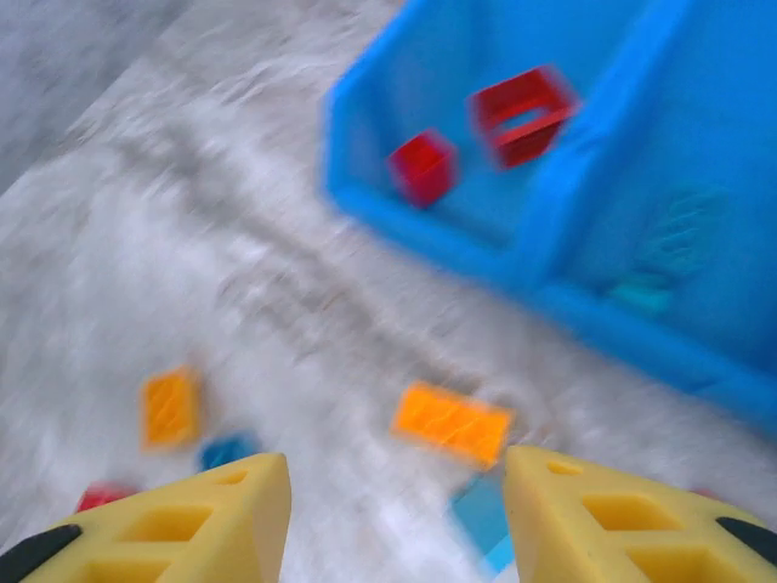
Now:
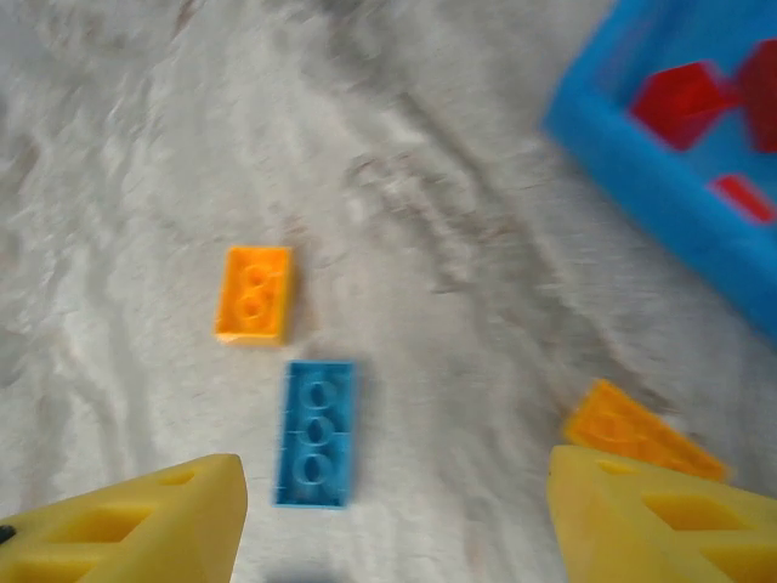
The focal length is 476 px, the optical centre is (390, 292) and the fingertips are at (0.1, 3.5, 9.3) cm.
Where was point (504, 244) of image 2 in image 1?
[342, 304]
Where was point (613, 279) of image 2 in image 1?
[424, 301]
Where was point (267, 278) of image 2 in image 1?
[176, 391]
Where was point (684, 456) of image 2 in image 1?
[472, 421]
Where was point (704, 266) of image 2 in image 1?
[474, 278]
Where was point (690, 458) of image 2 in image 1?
[476, 422]
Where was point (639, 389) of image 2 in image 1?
[459, 375]
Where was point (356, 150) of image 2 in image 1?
[222, 274]
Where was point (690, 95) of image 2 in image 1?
[423, 156]
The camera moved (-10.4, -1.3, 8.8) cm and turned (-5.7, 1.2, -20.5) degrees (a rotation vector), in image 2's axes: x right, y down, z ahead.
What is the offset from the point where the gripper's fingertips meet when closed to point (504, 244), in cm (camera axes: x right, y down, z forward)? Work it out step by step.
Match in image 1: (342, 304)
Lens distortion: small
Corrected for the turn = (342, 304) rotated by (5.7, -1.2, 20.5) degrees = (339, 238)
Shift in x = 339 - 504 = -165 px
Pixels from centre = 339 - 390 = -51 px
Depth = (focal length * move right - pixels from centre * move ahead) / shift = (476 * (-10.4) - (-51) * 8.8) / (-165) = (-4950.4 - (-448.8)) / (-165) = -4501.6 / (-165) = 27.3 cm
Right of the camera = (x - centre x) * depth / focal length = (504 - 390) * 27.3 / 476 = 6.5 cm
Down from the camera = (y - centre y) * depth / focal length = (244 - 292) * 27.3 / 476 = -2.8 cm
Offset = (right, down, depth) - fingertips = (6.5, -2.8, 27.3) - (0.1, 3.5, 9.3) = (6.4, -6.3, 18.0) cm
Would the fingertips close on that exact spot? no
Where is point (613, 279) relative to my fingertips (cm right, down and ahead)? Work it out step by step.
Match in image 1: (424, 301)
Lens distortion: small
Corrected for the turn = (424, 301) rotated by (5.7, -1.2, 20.5) degrees = (417, 264)
Shift in x = 417 - 613 = -196 px
Pixels from centre = 417 - 390 = 27 px
Depth = (focal length * move right - pixels from centre * move ahead) / shift = (476 * (-10.4) - 27 * 8.8) / (-196) = (-4950.4 - 237.6) / (-196) = -5188 / (-196) = 26.5 cm
Right of the camera = (x - centre x) * depth / focal length = (613 - 390) * 26.5 / 476 = 12.4 cm
Down from the camera = (y - centre y) * depth / focal length = (279 - 292) * 26.5 / 476 = -0.7 cm
Offset = (right, down, depth) - fingertips = (12.4, -0.7, 26.5) - (0.1, 3.5, 9.3) = (12.3, -4.2, 17.2) cm
Would the fingertips close on that exact spot? no
